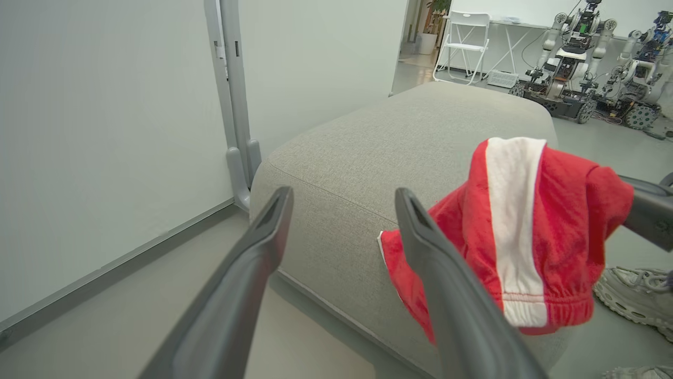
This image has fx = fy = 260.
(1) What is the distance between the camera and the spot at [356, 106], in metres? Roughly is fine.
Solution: 1.16 metres
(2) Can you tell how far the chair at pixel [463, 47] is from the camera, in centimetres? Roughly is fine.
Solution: 254 centimetres
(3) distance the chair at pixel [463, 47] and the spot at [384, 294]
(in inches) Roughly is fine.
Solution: 115 inches
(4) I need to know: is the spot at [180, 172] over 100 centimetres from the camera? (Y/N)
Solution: N
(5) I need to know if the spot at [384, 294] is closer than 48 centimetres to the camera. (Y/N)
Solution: Y
